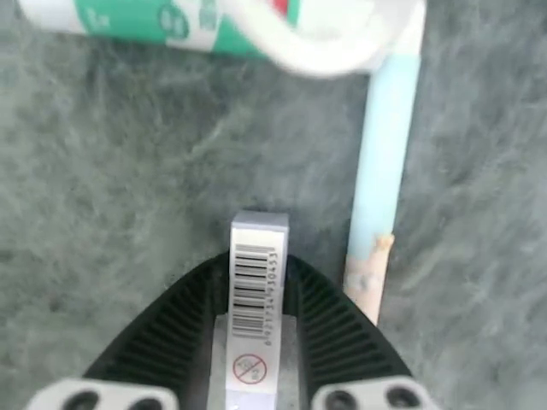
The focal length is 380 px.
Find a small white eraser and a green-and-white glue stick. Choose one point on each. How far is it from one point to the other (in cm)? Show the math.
Small white eraser: at (258, 234), depth ≈ 10.7 cm
Green-and-white glue stick: at (127, 21), depth ≈ 9.2 cm
Gap across the image ≈ 6.0 cm
Depth gap = 10.7 - 9.2 = 1.5 cm
Distance = √(gap across the image² + depth gap²) = √(6.0² + 1.5²) = 6.2 cm
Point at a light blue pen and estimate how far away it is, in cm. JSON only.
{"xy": [380, 162], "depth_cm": 10.8}
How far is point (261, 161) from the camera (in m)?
0.12
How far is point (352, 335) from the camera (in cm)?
9.4
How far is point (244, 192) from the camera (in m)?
0.12
